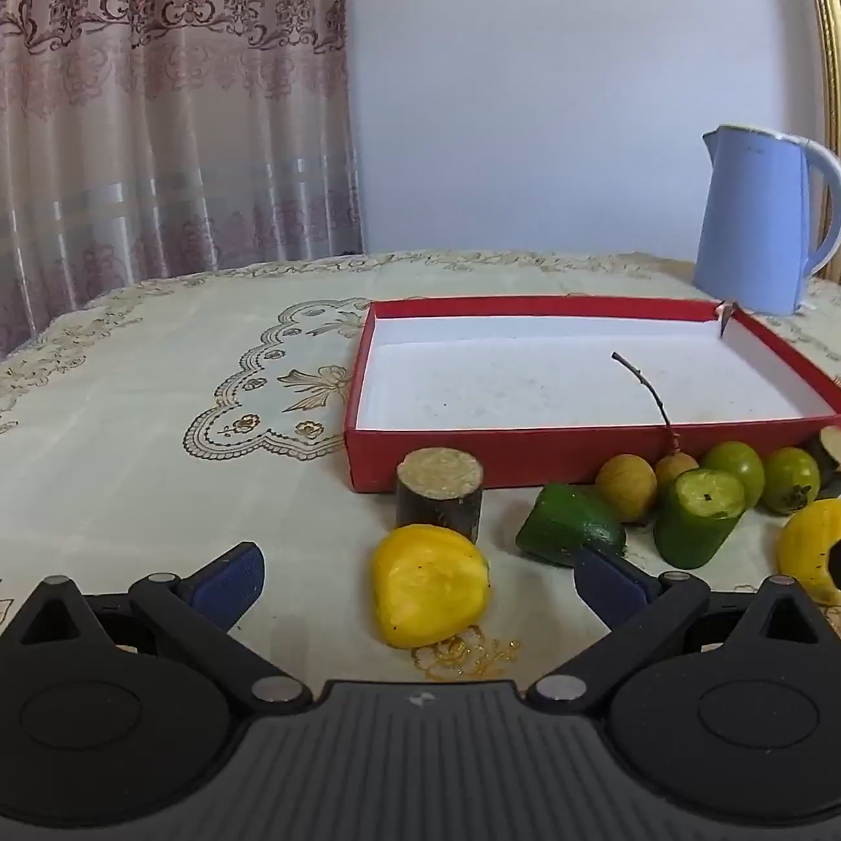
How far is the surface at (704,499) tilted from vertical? 79 deg
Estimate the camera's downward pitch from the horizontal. 31 deg
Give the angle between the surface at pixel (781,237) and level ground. 85 deg
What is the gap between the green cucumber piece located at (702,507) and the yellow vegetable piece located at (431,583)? 3.0 in
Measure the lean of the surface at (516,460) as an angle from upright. 4 deg
